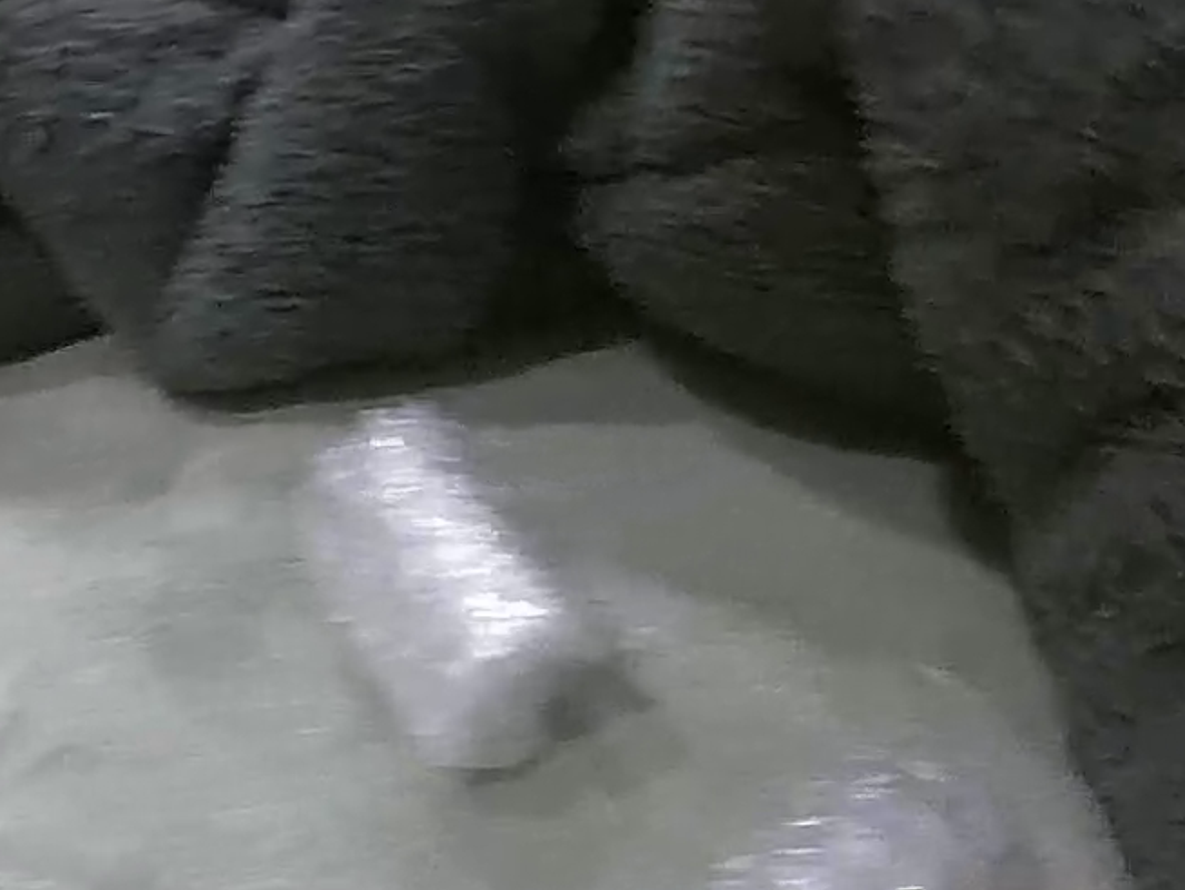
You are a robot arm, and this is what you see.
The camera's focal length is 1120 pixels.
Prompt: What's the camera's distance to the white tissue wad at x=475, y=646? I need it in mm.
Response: 166 millimetres

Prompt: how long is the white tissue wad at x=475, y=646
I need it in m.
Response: 0.064 metres

